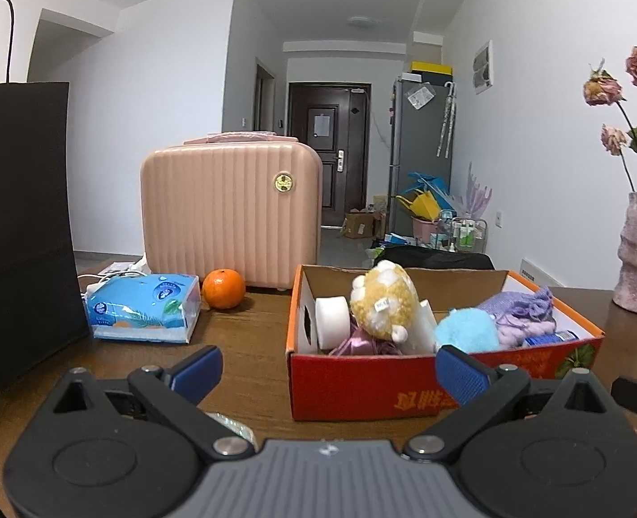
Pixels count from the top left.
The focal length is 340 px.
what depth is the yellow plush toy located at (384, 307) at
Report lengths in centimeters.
26.7 centimeters
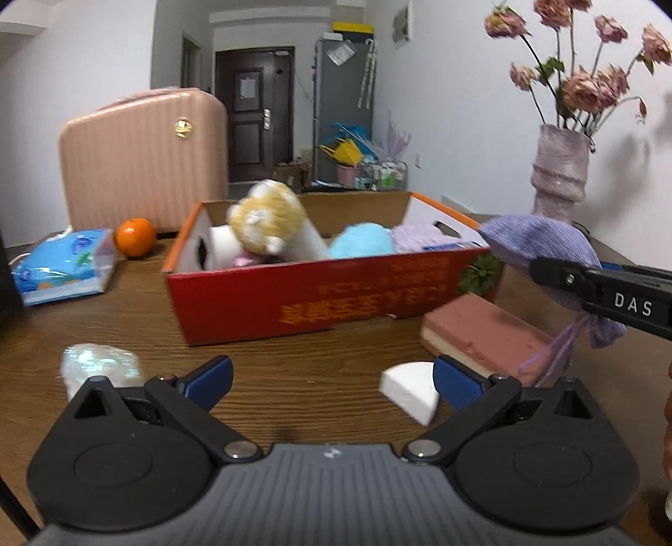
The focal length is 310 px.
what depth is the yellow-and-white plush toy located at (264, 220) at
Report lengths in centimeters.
24.4 centimeters
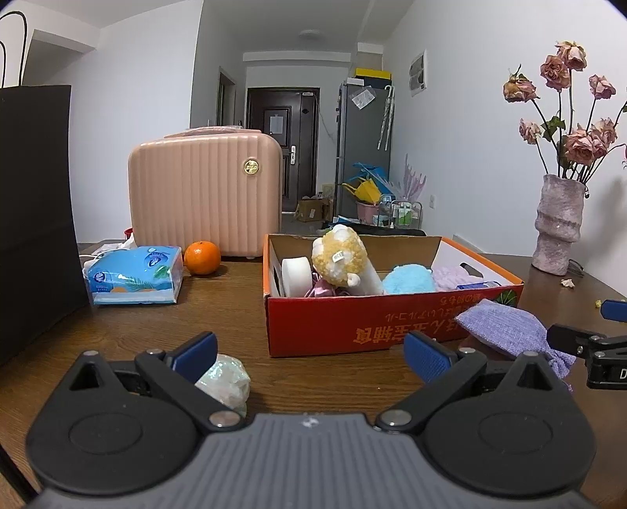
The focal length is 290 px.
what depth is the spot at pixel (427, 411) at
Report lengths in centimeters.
6.2 centimeters
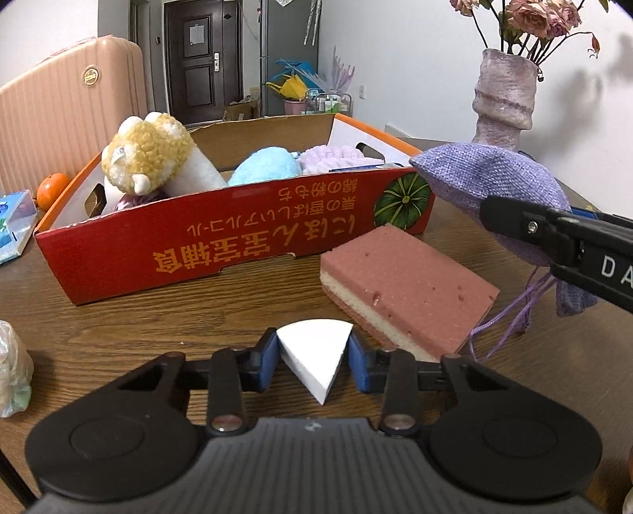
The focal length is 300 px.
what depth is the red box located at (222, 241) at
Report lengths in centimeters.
19.6 centimeters
